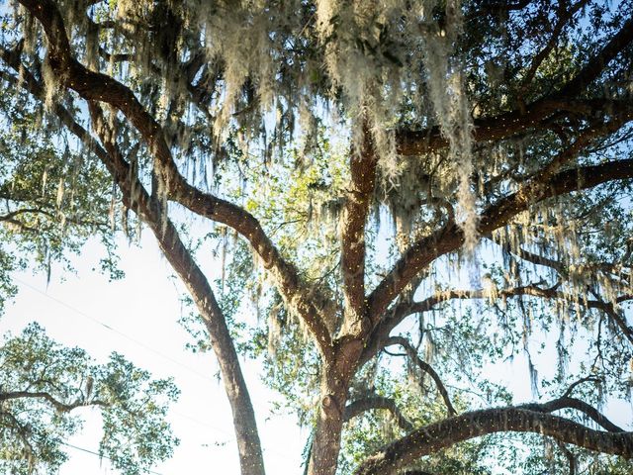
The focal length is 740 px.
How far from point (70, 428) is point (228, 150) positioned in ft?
13.4

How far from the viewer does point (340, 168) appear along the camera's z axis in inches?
292

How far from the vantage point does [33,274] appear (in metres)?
8.07

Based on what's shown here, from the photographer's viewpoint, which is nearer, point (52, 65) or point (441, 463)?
point (52, 65)

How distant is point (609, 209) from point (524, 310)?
120 cm

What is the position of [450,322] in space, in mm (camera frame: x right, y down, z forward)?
(1369, 864, 7594)

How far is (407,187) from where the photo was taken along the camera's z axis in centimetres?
549

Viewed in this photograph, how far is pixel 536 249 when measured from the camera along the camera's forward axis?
6.36m

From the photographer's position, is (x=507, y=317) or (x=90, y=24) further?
(x=507, y=317)

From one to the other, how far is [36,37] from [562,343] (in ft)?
16.0

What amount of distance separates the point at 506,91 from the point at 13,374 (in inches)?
239

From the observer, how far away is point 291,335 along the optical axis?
25.0 ft

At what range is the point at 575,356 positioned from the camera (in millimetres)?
7562

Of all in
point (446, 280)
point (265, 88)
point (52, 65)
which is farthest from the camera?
point (446, 280)

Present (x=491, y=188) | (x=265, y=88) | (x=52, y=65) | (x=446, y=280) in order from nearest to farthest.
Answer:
(x=265, y=88) < (x=52, y=65) < (x=491, y=188) < (x=446, y=280)

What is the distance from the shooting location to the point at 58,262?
311 inches

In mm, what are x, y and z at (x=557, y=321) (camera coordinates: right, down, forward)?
(2137, 742, 6598)

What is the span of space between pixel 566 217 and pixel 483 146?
119 centimetres

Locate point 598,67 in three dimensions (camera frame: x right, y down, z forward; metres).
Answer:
(1.82, -1.09, 4.79)

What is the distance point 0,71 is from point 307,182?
3.15m

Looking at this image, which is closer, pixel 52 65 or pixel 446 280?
pixel 52 65

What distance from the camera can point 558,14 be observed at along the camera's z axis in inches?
203

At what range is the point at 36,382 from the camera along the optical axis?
317 inches
